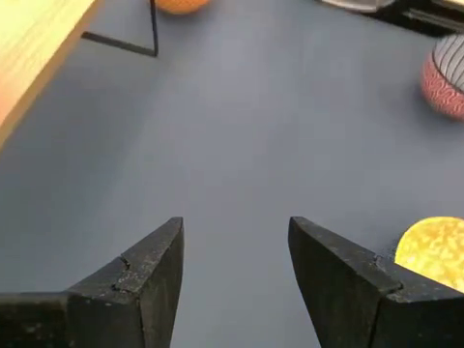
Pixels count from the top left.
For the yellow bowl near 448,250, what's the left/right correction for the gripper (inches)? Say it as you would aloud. right eight inches
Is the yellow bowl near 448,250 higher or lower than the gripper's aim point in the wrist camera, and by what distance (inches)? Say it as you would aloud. down four inches
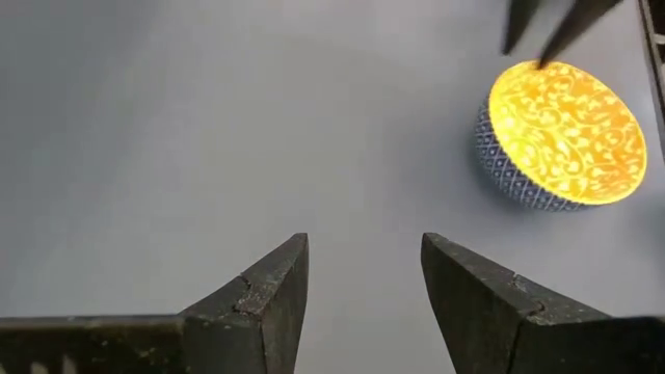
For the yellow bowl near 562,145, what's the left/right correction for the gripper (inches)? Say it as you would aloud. right seven inches
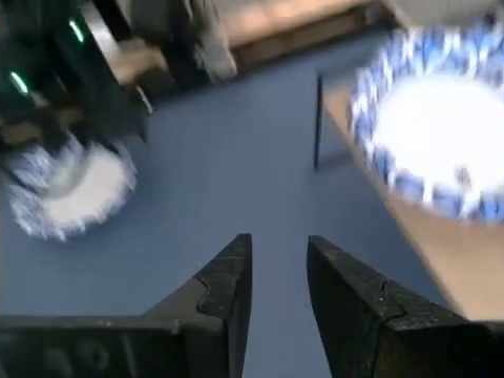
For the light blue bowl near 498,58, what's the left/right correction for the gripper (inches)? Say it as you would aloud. right nine inches
